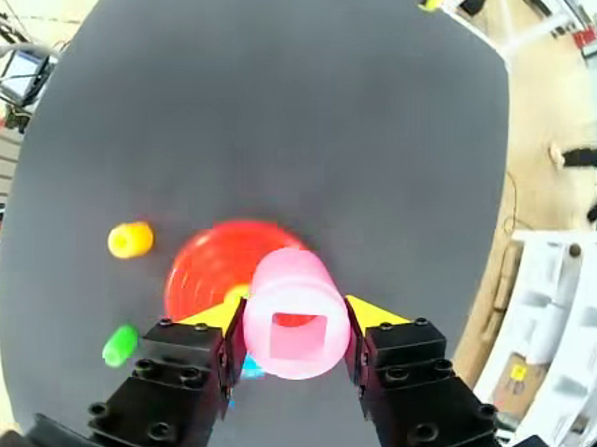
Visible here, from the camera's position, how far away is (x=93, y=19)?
0.774ft

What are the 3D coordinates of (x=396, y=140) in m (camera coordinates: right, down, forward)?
(0.117, -0.098, 0.315)

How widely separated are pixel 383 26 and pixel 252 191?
28.8 centimetres

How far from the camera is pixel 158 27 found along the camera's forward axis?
258 millimetres

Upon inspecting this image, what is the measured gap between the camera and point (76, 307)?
0.840ft

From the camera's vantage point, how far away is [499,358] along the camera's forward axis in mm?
1094

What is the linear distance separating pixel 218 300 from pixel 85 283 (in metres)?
0.17

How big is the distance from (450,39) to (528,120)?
4.936 ft

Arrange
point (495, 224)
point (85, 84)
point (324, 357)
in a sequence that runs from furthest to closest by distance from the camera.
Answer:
point (495, 224), point (85, 84), point (324, 357)

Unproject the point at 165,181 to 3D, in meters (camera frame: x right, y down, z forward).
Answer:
(-0.139, -0.042, 0.273)

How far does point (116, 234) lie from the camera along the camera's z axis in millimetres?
216

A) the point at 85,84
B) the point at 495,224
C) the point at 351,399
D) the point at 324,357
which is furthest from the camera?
the point at 495,224

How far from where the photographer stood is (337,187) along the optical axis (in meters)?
0.30

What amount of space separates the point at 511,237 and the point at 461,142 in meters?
1.28

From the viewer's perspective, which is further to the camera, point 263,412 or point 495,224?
point 495,224

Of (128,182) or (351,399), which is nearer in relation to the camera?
(128,182)

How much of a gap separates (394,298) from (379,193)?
12.8cm

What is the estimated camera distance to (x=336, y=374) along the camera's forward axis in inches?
12.38

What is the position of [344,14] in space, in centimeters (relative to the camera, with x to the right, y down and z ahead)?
(6.0, -27.6, 29.9)

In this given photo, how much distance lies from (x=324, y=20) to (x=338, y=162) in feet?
0.62

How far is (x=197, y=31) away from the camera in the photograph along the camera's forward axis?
0.27 meters

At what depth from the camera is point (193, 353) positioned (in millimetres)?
71
